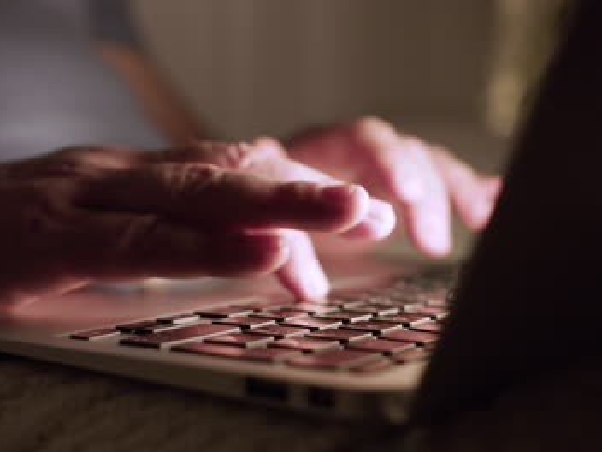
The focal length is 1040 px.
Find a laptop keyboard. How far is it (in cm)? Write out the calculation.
Location: (306, 329)
Edge pixels: (70, 336), (447, 315)
Size in the image = sqrt((447 - 70)**2 + (336 - 315)**2) = 378 px
Real size ~ 17.0 cm
Depth = focal length * real size / size in the image = 1040 * 17.0 / 378 = 46.8 cm
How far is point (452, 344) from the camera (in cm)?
37.2
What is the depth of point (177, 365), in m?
0.420
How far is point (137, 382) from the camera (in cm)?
44.7
